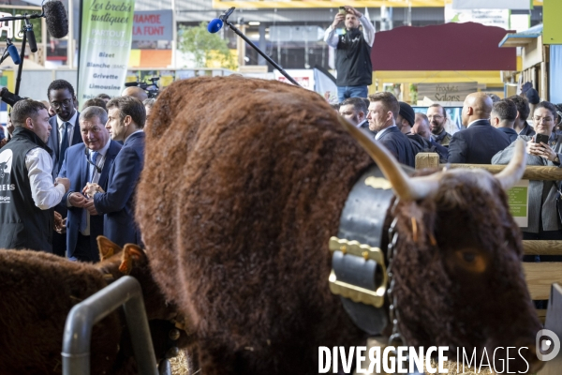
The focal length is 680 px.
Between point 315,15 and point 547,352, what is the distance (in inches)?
1444

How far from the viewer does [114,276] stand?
2955mm

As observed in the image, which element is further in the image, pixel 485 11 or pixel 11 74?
pixel 485 11

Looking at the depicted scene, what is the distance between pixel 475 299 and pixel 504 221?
26cm

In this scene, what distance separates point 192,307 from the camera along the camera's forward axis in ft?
8.29

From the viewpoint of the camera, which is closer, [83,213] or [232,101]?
[232,101]

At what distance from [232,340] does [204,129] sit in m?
0.80

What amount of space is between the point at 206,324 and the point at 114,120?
3.45 meters

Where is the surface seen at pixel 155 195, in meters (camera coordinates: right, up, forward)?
(-0.52, -0.03, 2.82)

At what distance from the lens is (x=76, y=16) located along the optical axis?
34.5 metres

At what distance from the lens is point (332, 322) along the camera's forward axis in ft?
7.45

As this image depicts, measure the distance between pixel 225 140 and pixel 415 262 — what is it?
0.83 metres

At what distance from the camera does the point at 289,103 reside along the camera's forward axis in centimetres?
249

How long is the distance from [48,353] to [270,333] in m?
0.90

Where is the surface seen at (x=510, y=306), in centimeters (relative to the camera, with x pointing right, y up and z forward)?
(70, -36, 208)

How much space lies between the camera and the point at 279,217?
2.31 m

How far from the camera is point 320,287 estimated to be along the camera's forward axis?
7.36ft

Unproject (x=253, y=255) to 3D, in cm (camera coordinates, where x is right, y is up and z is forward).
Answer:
(-9, -23, 230)

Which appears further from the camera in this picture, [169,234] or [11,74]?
[11,74]

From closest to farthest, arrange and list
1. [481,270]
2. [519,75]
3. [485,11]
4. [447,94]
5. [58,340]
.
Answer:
[481,270] < [58,340] < [447,94] < [519,75] < [485,11]

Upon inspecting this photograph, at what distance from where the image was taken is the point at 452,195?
2072 millimetres

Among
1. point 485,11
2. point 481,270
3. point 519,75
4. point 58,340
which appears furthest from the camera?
point 485,11

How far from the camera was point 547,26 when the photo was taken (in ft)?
26.8
